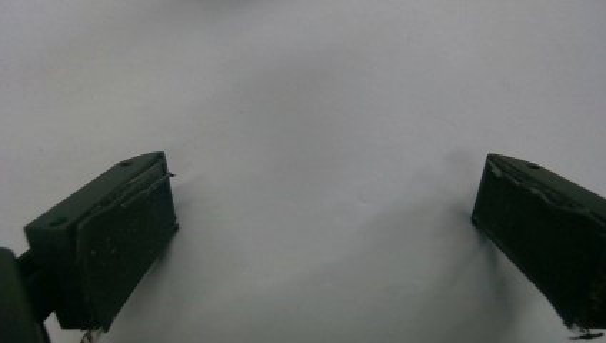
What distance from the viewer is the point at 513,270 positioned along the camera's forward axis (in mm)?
94

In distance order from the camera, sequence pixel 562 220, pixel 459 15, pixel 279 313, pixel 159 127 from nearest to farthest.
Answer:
1. pixel 562 220
2. pixel 279 313
3. pixel 159 127
4. pixel 459 15

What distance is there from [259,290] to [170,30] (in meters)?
0.109

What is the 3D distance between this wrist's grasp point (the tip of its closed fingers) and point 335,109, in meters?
0.025

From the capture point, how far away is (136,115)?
4.40 inches

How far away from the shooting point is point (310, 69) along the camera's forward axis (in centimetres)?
12.1

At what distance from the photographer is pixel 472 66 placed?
0.406 ft

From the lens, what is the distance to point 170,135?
0.358 ft

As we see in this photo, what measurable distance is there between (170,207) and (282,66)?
68 mm

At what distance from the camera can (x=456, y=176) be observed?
0.345ft

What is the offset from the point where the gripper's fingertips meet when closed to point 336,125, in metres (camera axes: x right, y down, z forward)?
(0.002, -0.019, 0.000)

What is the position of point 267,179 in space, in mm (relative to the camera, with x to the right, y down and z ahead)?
(-12, 2, 104)

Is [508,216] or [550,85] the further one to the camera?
[550,85]

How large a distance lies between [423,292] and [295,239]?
0.041 m

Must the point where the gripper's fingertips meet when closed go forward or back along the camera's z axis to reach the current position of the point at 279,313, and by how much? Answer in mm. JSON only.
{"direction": "back", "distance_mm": 23}

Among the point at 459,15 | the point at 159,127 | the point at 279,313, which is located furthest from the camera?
the point at 459,15

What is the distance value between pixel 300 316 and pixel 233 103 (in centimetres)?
7.6

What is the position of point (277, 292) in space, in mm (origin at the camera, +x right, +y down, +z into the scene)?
(-7, 35, 91)

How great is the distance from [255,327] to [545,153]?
0.114m

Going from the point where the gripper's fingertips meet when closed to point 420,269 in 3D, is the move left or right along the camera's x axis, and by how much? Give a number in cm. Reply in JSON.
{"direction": "right", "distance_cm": 2.6}

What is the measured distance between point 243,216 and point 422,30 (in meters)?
0.106

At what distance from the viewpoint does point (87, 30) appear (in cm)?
12.7

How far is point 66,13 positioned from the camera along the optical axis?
0.130 metres

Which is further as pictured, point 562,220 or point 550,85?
point 550,85

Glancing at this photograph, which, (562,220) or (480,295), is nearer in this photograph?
(562,220)

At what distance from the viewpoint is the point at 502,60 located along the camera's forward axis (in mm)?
125

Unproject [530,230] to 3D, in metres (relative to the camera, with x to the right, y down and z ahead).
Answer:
(0.050, 0.013, 0.068)
